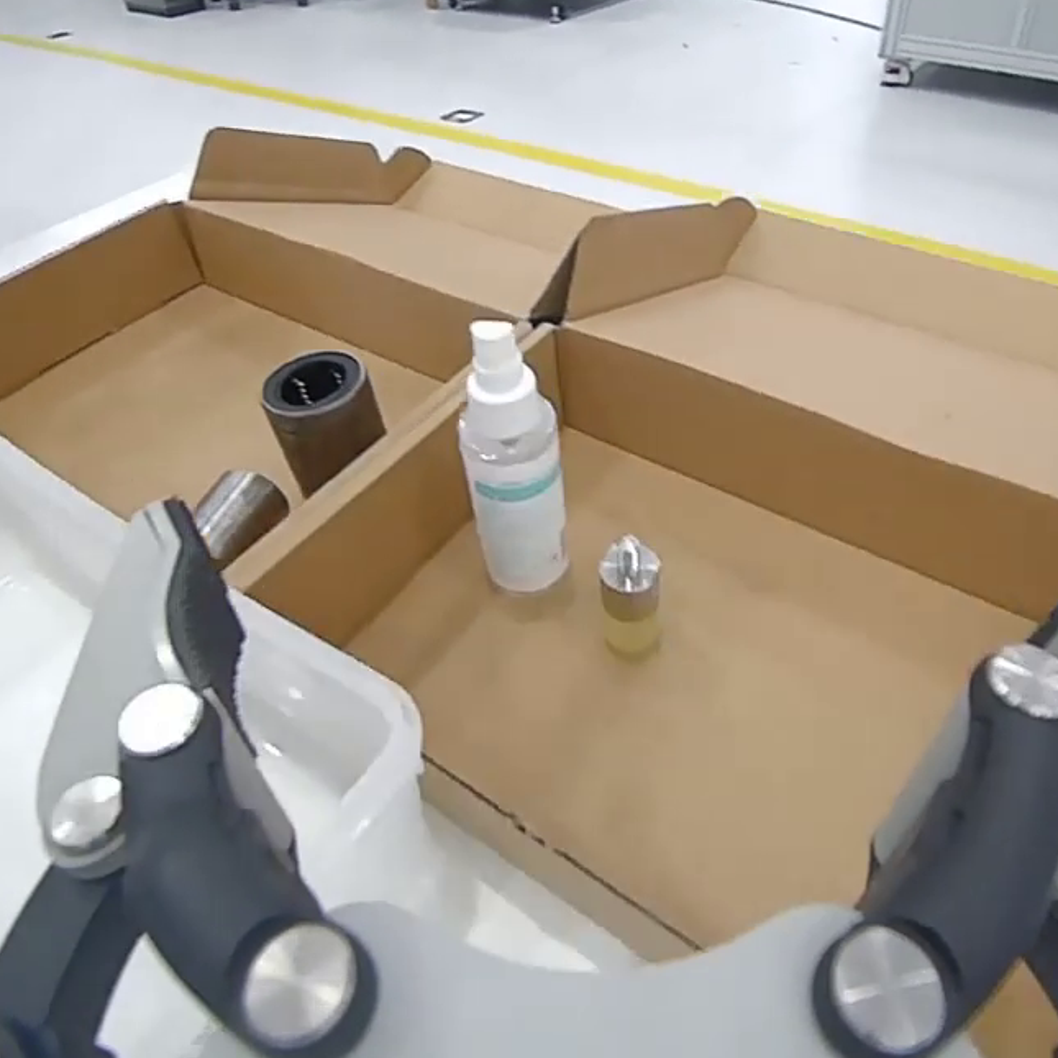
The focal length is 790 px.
[INFO] the spray bottle grip opening (inches): 1.5
[INFO] the dark cylinder near (323,420) vs the spray bottle nearer camera: spray bottle
[INFO] depth reading for the small metal cylinder near (240,510) (inches): 13.9
